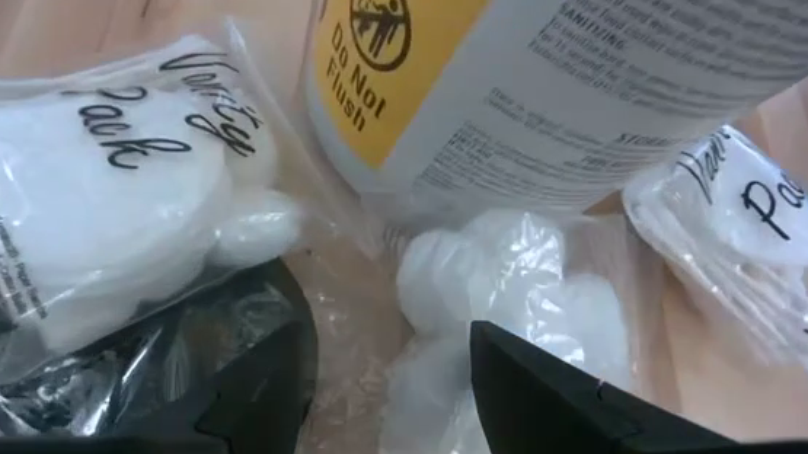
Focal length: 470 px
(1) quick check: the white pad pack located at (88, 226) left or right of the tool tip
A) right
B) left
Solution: B)
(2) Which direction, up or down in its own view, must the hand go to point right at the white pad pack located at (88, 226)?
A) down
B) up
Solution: B)
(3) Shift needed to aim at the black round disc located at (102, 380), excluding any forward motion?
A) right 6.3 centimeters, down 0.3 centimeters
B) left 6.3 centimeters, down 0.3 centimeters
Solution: B)
